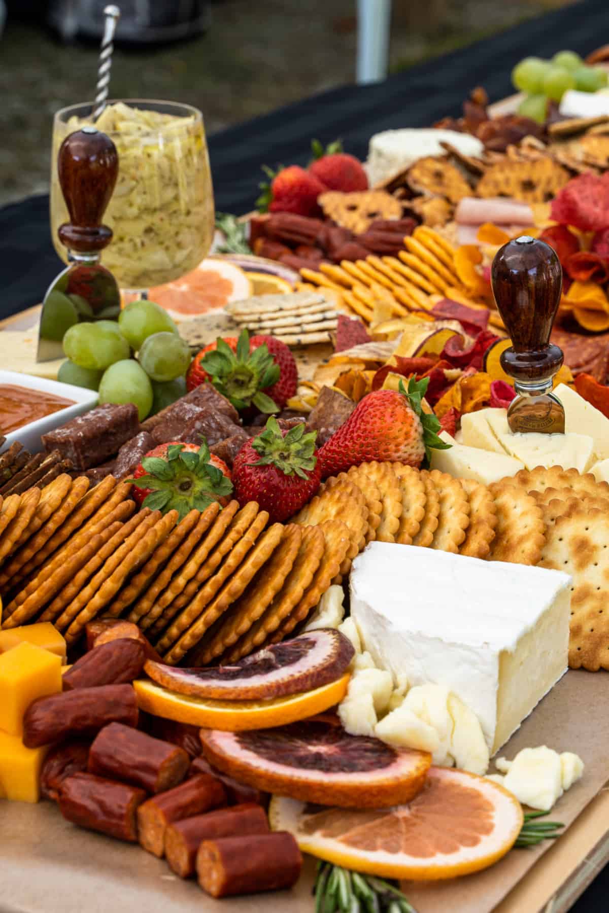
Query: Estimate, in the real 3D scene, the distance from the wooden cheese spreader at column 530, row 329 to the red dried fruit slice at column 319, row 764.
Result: 22.7 cm
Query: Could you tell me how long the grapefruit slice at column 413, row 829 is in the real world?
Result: 8.9 cm
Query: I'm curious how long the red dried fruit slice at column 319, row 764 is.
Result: 8.1 cm
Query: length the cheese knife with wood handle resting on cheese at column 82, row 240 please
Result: 12.0 cm
